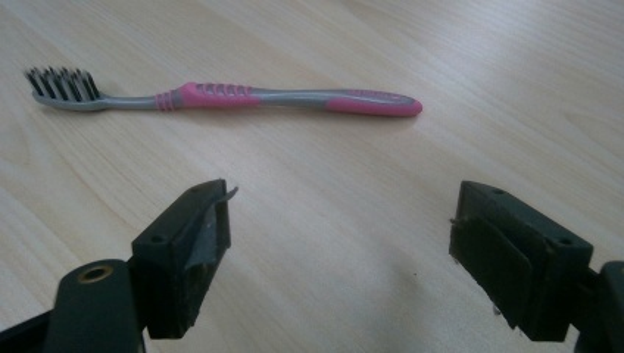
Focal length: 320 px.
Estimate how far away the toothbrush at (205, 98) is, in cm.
15.5
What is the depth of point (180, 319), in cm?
6.7
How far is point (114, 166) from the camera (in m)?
0.143
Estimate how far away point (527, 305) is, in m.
0.069
